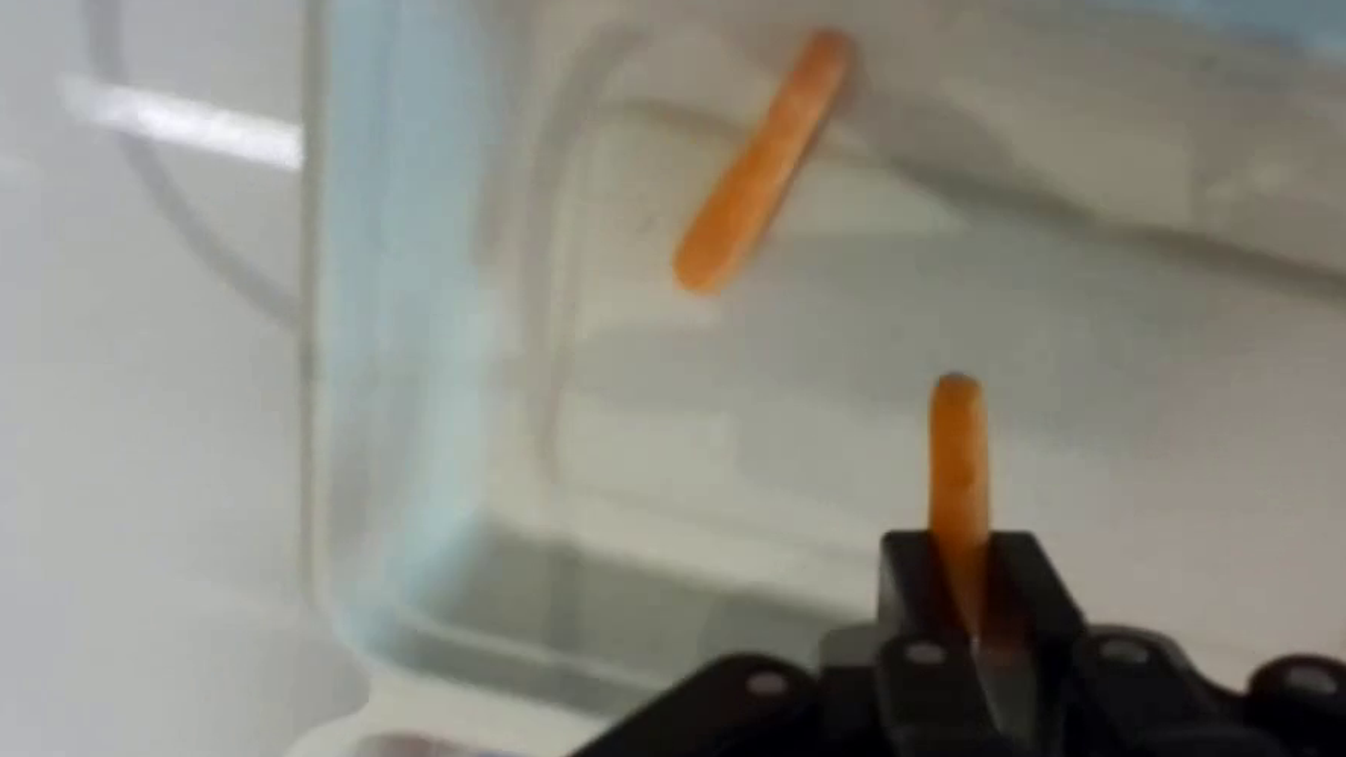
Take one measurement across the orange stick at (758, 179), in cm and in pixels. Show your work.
True span ≈ 4.5 cm
Edge pixels: (689, 288), (849, 39)
Span in the image = sqrt((849 - 689)^2 + (288 - 39)^2) = 296 px
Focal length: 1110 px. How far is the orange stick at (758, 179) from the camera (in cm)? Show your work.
Depth = focal length * true span / span in the image = 1110 * 4.5 / 296 = 16.9 cm
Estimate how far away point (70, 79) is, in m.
0.194
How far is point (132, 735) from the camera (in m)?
0.290
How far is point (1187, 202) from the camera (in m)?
0.179
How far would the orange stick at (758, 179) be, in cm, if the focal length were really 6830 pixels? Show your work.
Depth = focal length * true span / span in the image = 6830 * 4.5 / 296 = 103.8 cm
